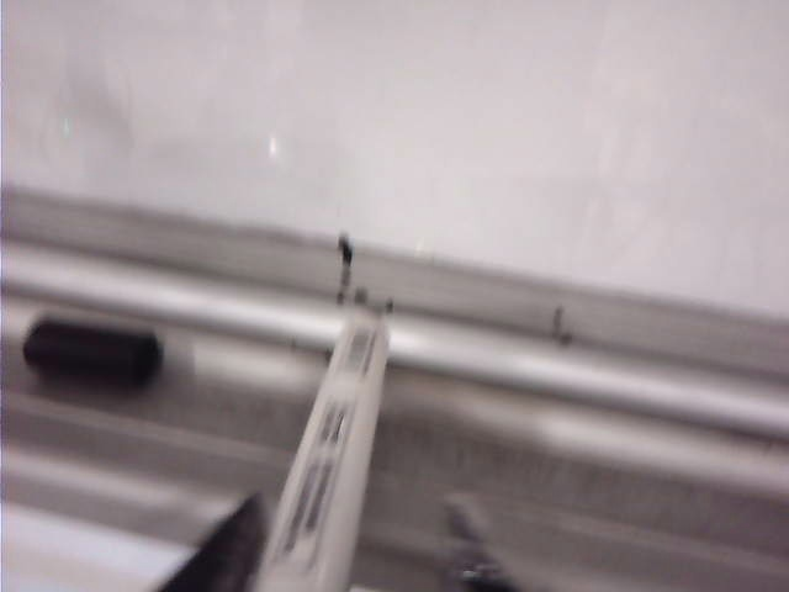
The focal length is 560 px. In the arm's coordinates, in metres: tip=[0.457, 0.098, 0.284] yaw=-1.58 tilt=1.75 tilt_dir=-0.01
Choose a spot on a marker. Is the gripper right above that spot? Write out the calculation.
Marker: pixel (334, 458)
Going straight down, the gripper lands at: (349, 512)
Error right in the picture ≈ -0.004 m
Error up in the picture ≈ 0.014 m
Picture right, in the arm's axes = (cos(yaw), sin(yaw)) = (cos(-1.58), sin(-1.58)) = (-0.009, -1.000)
Picture up, in the arm's axes = (-sin(yaw), cos(yaw)) = (1.000, -0.009)
Move = error right · picture right + error up · picture up = -0.004 · (-0.009, -1.000) + 0.014 · (1.000, -0.009) = (0.014, 0.004) m
Goal = tip + move = (0.457, 0.098) + (0.014, 0.004) = (0.471, 0.102) m
Distance to move = √(0.014² + 0.004²) = 0.015 m
Lined up (within 0.02 m)? 0.015 < 0.02, so yes
